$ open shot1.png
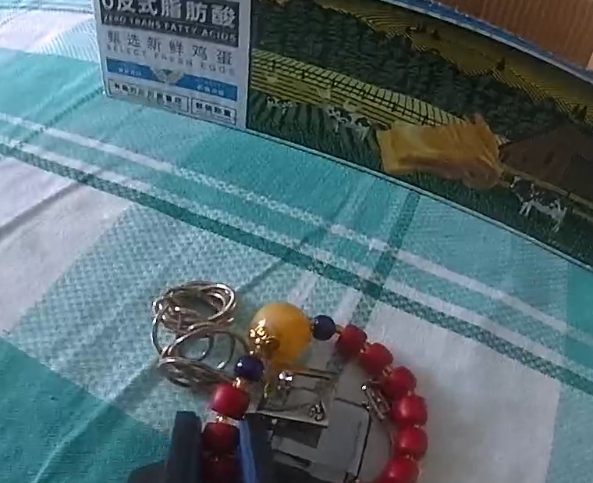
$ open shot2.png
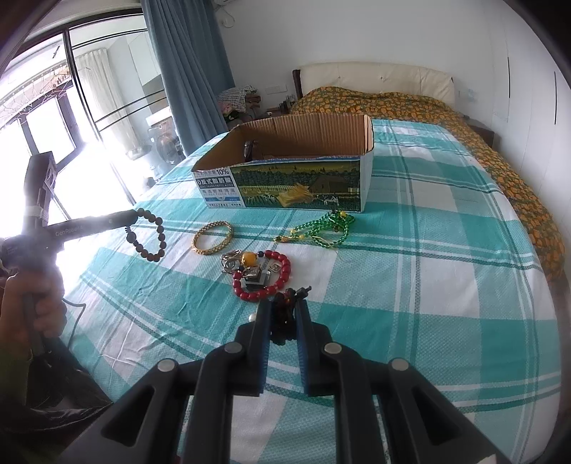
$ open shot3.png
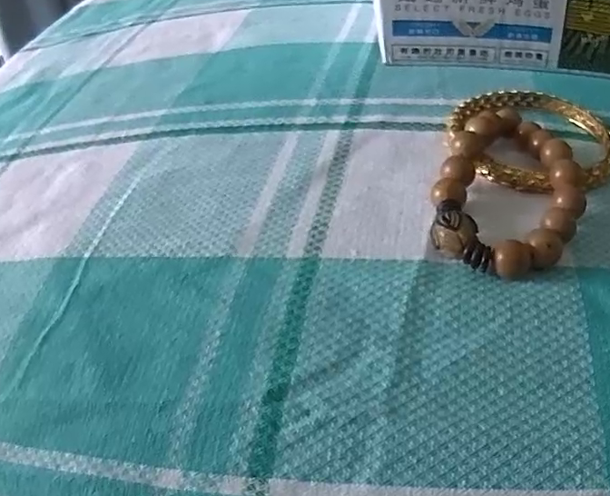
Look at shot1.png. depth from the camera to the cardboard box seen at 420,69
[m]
approx. 0.174 m
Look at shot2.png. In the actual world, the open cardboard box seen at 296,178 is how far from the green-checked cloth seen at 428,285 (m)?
approx. 0.210 m
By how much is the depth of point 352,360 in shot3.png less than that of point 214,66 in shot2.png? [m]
1.659 m
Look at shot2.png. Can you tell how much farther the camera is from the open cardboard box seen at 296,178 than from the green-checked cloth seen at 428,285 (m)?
approx. 0.091 m
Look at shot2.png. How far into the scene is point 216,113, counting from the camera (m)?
approx. 1.701 m
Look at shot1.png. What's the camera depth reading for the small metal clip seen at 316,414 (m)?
approx. 0.123 m
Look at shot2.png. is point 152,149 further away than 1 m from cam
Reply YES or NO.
YES
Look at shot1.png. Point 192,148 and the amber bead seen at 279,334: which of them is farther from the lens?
point 192,148
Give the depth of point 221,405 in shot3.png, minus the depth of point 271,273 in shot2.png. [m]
-0.114 m
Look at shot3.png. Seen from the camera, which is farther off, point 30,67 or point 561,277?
point 30,67
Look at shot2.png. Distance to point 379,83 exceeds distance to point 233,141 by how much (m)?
approx. 1.102 m
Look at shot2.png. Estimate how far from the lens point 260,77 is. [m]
approx. 2.016 m
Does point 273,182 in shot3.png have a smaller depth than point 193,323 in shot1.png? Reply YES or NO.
NO
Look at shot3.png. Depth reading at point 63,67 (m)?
approx. 0.349 m
